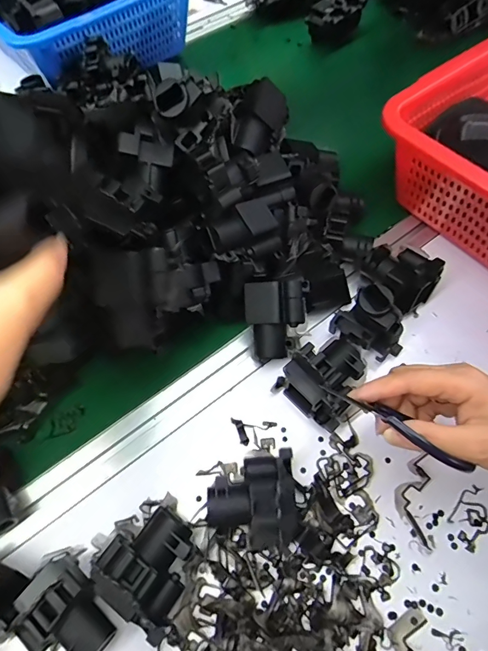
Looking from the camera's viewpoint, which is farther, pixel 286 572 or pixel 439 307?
pixel 439 307

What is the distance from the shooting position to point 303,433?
36.7 centimetres

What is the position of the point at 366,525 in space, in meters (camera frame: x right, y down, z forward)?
(0.100, 0.164, 0.328)

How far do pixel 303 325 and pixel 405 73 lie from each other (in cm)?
57.6

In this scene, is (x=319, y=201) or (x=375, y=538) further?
(x=319, y=201)

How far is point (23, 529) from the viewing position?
381mm

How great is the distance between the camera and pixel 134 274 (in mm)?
283

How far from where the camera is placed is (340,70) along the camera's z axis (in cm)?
64.2

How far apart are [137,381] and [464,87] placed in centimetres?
57.4

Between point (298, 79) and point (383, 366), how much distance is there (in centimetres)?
55.8

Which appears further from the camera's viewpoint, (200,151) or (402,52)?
(402,52)

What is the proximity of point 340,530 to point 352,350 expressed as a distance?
15.0cm

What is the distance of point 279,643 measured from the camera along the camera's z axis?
0.942 ft

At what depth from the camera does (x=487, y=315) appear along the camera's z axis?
0.416 metres

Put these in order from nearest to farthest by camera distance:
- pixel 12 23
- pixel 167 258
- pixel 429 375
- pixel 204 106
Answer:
1. pixel 429 375
2. pixel 167 258
3. pixel 204 106
4. pixel 12 23

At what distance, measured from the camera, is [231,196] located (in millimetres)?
353

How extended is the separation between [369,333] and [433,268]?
87mm

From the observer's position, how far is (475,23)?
23.53 inches

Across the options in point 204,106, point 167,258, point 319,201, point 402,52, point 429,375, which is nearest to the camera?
point 429,375

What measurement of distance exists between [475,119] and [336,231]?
18.1 centimetres

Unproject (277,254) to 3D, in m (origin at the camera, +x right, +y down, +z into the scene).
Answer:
(0.032, -0.069, 0.386)

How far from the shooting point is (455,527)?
326 mm

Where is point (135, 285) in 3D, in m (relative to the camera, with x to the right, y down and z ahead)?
(-0.078, -0.028, 0.284)
